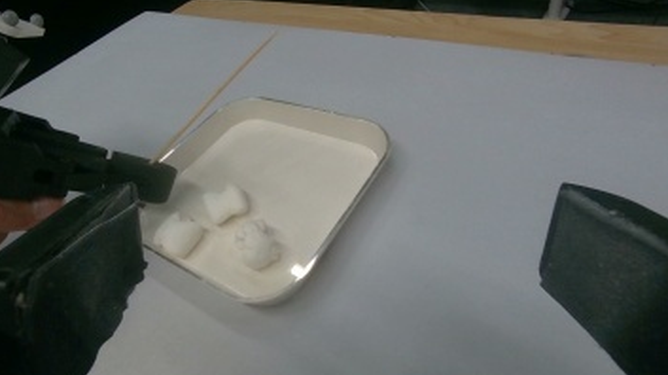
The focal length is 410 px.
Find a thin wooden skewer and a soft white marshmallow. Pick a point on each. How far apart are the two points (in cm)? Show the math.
Thin wooden skewer: pixel (235, 72), depth ~ 41.1 cm
Soft white marshmallow: pixel (224, 203), depth ~ 25.9 cm
Offset in the image plane ~ 12.2 cm
Depth offset = 41.1 - 25.9 = 15.2 cm
Straight-line distance = sqrt(offset in the image plane**2 + depth offset**2) = sqrt(12.2**2 + 15.2**2) = 19.5 cm
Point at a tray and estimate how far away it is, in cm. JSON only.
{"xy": [299, 154], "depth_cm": 30.0}
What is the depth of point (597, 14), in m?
1.44
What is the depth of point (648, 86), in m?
0.28
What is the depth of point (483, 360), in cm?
18.1
